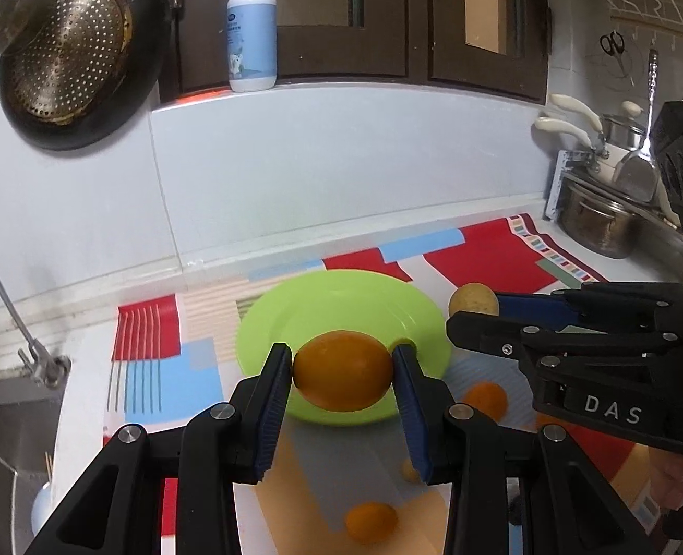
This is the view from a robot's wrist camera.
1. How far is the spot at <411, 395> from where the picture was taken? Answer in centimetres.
9.1 cm
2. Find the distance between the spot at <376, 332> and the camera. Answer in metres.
0.341 m
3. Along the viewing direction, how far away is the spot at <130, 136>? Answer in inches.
10.8 in
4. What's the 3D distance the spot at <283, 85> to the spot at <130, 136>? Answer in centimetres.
19.9 cm
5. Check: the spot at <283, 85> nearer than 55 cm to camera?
yes
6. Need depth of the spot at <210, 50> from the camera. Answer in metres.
0.308 m
